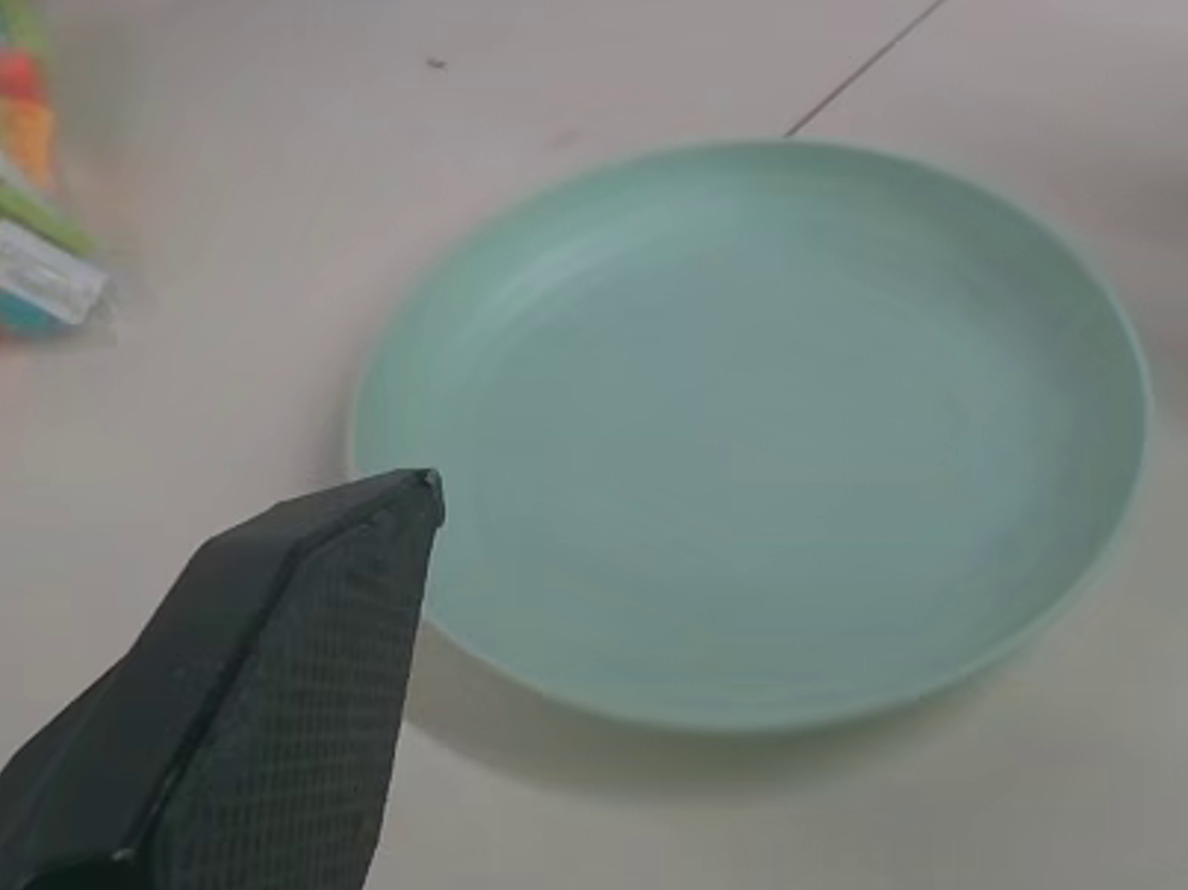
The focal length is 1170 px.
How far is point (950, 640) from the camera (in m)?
0.247
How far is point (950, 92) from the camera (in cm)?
41.0
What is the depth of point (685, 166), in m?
0.354
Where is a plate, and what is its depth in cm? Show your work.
Location: (759, 422)
Edge pixels: (349, 439), (1148, 439)
Apparent span = 1148 - 349 = 799 px
True span ≈ 19.2 cm
Distance from the camera = focal length × true span / apparent span = 1170 × 19.2 / 799 = 28.1 cm
